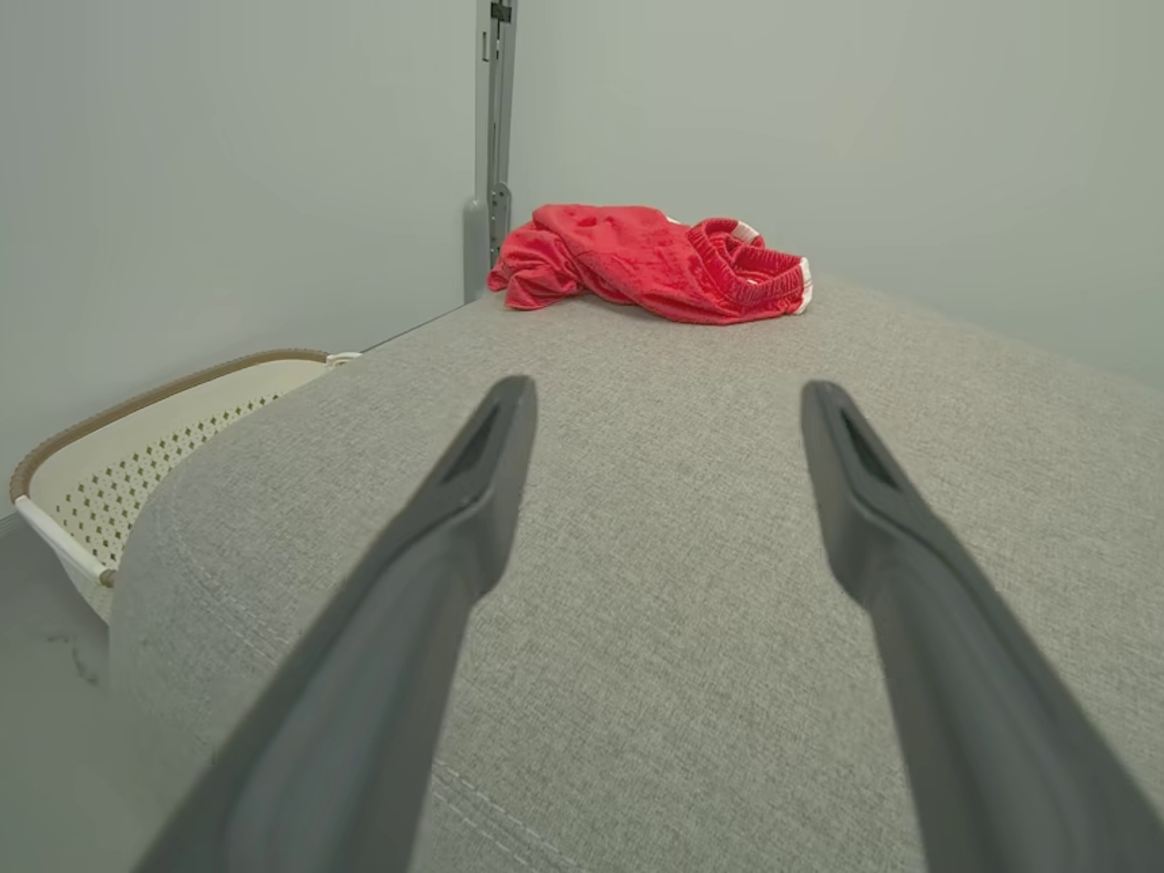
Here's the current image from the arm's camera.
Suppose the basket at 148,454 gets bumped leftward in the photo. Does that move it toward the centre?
No.
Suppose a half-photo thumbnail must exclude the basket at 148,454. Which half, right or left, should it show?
Right.
